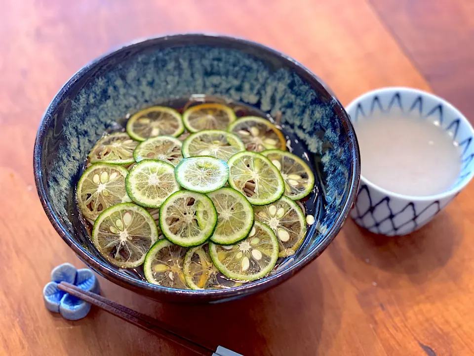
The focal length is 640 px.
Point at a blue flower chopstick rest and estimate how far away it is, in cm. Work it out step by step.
Pixel: (65, 298)
Endpoints: (59, 312), (82, 268)
Apparent size = √((82 − 59)² + (312 − 268)²) = 50 px
Actual size ≈ 2.8 cm
Depth = focal length × actual size ÷ apparent size = 640 × 2.8 ÷ 50 = 35.8 cm
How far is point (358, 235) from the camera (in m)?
0.404
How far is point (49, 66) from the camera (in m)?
0.467
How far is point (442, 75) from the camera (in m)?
0.491
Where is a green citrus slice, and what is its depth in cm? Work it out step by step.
Pixel: (247, 255)
Endpoints: (216, 266), (277, 243)
Apparent size = √((277 − 216)² + (266 − 243)²) = 65 px
Actual size ≈ 3.6 cm
Depth = focal length × actual size ÷ apparent size = 640 × 3.6 ÷ 65 = 35.4 cm
